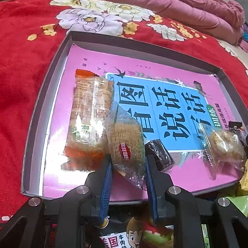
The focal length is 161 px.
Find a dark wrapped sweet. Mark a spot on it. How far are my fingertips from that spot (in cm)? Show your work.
Where the fingertips would meet: at (130, 159), depth ≈ 13.1 cm
Dark wrapped sweet: at (158, 153), depth ≈ 14.0 cm
Forward = object depth - fingertip depth = 14.0 - 13.1 = 0.9 cm
Right of the fingertips ≈ 2.5 cm
Down from the fingertips ≈ -0.3 cm
Total distance = sqrt(forward^2 + right^2 + down^2) = sqrt(0.9^2 + 2.5^2 + (-0.3)^2) = 2.7 cm
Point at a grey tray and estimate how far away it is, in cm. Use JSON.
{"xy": [34, 122], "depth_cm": 11.7}
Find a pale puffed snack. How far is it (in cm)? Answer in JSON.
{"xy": [225, 144], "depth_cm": 16.6}
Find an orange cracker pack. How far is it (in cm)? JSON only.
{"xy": [88, 122], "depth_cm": 13.1}
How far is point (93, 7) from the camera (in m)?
0.356
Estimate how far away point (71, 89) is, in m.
0.178
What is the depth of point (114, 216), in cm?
9.8
